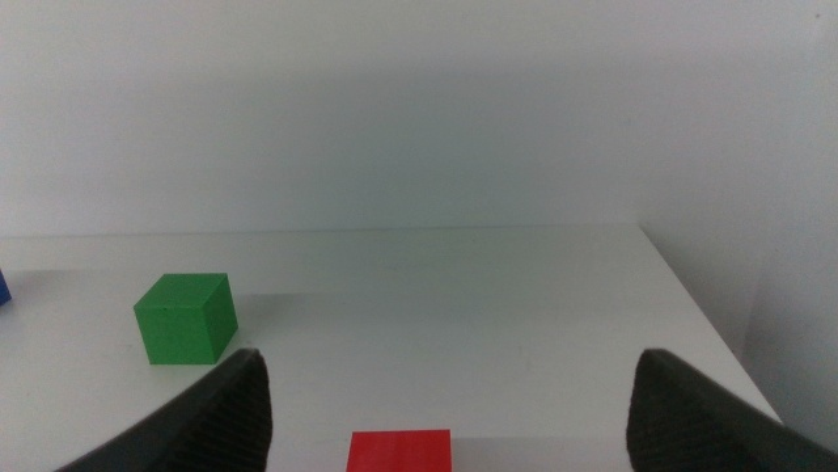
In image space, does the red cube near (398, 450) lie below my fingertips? Yes.
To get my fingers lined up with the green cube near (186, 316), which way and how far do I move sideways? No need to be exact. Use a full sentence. The off-center distance of the green cube near (186, 316) from the gripper centerline is 18 cm left.
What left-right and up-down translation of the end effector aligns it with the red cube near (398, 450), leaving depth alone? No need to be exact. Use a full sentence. In the wrist camera view, aligning the jaws with the red cube near (398, 450) takes a move of 2 cm left and 13 cm down.
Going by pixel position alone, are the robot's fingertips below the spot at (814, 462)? No.
